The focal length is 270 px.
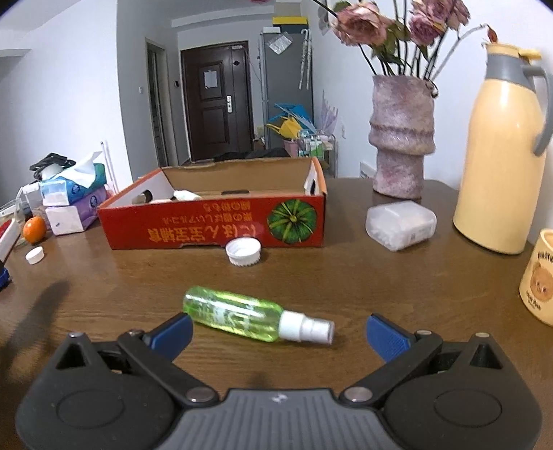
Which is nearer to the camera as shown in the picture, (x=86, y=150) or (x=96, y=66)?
(x=96, y=66)

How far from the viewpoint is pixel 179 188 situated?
0.568 meters

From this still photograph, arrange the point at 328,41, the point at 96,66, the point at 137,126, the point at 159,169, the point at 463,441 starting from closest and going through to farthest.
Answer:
the point at 463,441, the point at 159,169, the point at 328,41, the point at 96,66, the point at 137,126

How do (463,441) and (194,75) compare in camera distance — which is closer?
(463,441)

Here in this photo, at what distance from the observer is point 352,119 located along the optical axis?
158.6 centimetres

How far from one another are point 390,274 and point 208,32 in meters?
5.066

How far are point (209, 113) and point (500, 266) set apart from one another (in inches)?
192.36

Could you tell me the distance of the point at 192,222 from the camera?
1.122 feet

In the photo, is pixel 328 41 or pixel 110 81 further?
pixel 110 81

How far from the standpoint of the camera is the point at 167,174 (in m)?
0.555

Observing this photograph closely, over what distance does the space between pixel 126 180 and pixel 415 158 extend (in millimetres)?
2907

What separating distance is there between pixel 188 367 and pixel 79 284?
23.3 cm

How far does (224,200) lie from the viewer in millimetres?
324

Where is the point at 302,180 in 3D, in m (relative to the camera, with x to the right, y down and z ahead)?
(0.052, -0.089, 0.542)

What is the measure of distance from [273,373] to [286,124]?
267.5 centimetres

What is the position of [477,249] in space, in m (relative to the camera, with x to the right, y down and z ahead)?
(0.302, 0.028, 0.322)

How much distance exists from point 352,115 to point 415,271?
61.33 inches

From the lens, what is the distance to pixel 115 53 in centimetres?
199.6

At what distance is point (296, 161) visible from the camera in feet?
1.723

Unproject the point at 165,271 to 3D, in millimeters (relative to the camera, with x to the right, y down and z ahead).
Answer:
(-141, 57, 316)

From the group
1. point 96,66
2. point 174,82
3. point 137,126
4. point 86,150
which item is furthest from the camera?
point 174,82

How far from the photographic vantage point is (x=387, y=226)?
331mm

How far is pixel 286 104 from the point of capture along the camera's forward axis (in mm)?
2565
